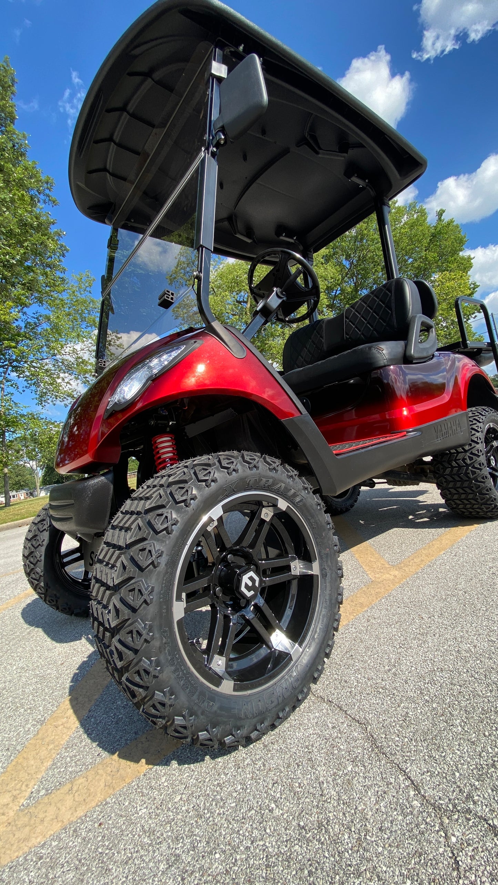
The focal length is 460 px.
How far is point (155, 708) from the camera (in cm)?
88.8
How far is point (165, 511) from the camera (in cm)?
97.2
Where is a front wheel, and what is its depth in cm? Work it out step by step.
Position in the image: (219, 596)
Edges: (197, 742), (237, 452)
Size in the image = √((237 - 197)² + (742 - 452)²) = 293 px
True size ≈ 66.0 cm
Distance = focal length × true size / size in the image = 460 × 66.0 / 293 = 103.6 cm
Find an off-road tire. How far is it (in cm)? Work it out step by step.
Position in the image: (154, 590)
Edges: (197, 744), (205, 458)
Size in the image = √((205 - 197)² + (744 - 458)²) = 286 px
True size ≈ 59.7 cm
Distance = focal length × true size / size in the image = 460 × 59.7 / 286 = 96.0 cm
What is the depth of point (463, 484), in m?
2.182
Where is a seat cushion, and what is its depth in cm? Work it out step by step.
Position in the image: (356, 325)
Edges: (284, 358), (418, 295)
Size in the image = √((418 - 284)² + (358 - 295)²) = 148 px
True size ≈ 71.5 cm
Distance = focal length × true size / size in the image = 460 × 71.5 / 148 = 222.2 cm
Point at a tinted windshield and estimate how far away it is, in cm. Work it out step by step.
Position in the image: (168, 239)
Edges: (101, 369), (199, 45)
Size in the image = √((199 - 101)² + (369 - 45)²) = 338 px
True size ≈ 105.9 cm
Distance = focal length × true size / size in the image = 460 × 105.9 / 338 = 144.1 cm
